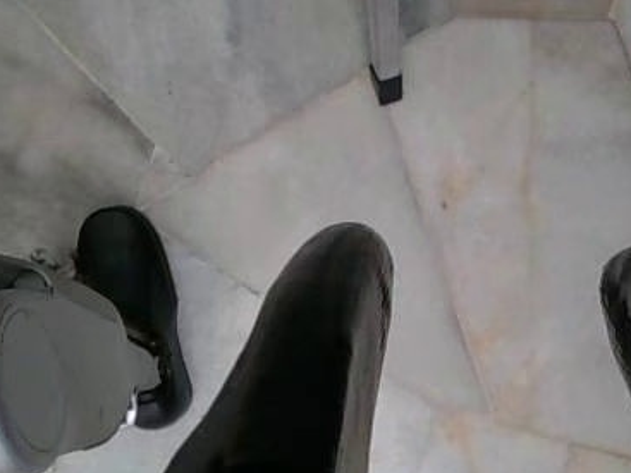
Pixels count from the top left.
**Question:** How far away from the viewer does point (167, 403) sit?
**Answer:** 61.1 cm.

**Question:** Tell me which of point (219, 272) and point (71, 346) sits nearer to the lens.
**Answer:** Point (71, 346).

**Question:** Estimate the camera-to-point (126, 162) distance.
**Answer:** 62.9 cm.

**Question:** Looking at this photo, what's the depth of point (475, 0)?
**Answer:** 63.3 cm.

